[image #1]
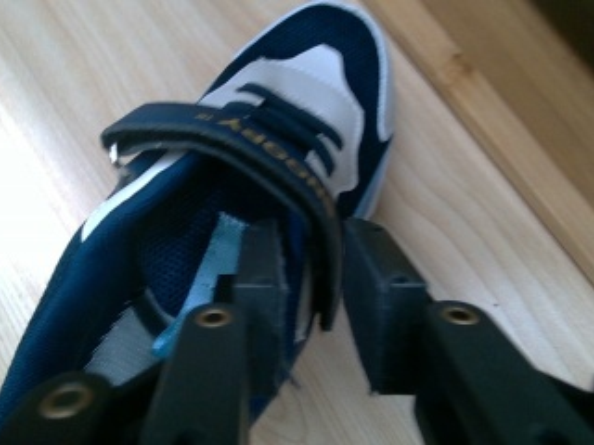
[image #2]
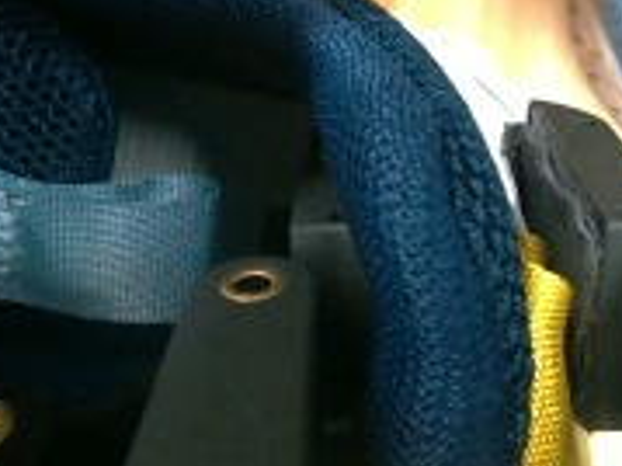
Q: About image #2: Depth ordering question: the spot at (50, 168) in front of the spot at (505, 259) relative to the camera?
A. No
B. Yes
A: A
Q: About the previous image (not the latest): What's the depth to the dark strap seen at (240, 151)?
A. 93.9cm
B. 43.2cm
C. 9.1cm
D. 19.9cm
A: C
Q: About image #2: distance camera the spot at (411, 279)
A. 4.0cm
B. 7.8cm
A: B
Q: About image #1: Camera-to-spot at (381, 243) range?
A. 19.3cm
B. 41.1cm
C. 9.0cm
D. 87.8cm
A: C
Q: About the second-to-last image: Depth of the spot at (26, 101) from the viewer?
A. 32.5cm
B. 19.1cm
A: B
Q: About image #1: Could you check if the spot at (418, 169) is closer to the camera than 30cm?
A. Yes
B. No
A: A
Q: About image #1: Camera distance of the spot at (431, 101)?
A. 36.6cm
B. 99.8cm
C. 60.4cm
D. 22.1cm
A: D
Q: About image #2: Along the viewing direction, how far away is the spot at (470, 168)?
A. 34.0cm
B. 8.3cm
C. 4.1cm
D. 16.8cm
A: B
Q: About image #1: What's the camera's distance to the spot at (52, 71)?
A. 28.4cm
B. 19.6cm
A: B
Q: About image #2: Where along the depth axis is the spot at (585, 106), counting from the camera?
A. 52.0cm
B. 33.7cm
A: B
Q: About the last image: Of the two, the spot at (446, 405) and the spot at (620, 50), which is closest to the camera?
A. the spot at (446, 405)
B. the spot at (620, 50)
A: A
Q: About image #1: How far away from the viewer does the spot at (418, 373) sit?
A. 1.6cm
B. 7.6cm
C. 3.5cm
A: B
